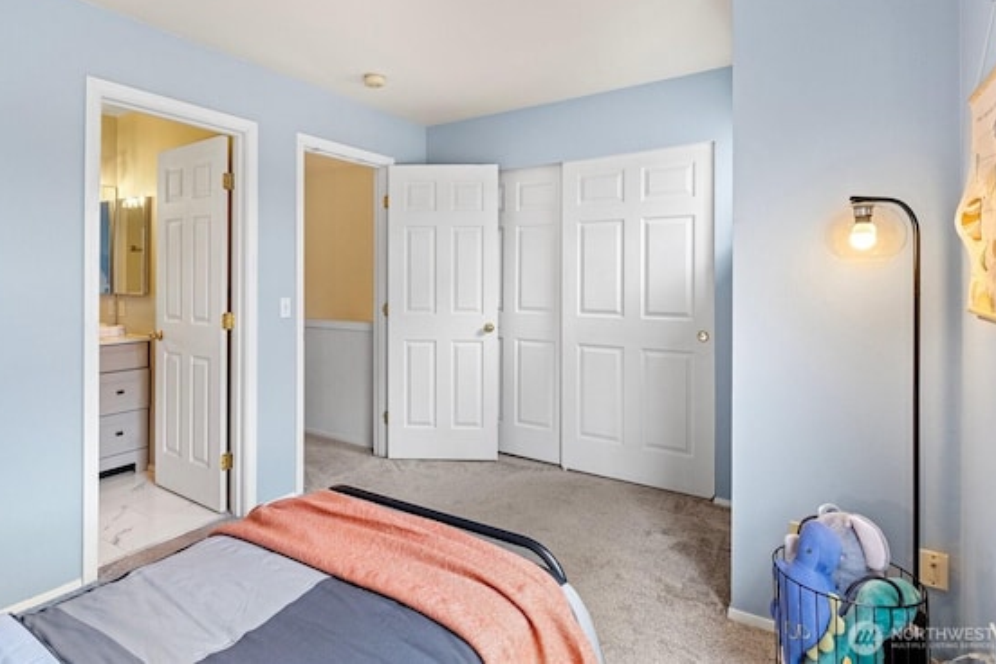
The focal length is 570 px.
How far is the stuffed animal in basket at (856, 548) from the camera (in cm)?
165.8
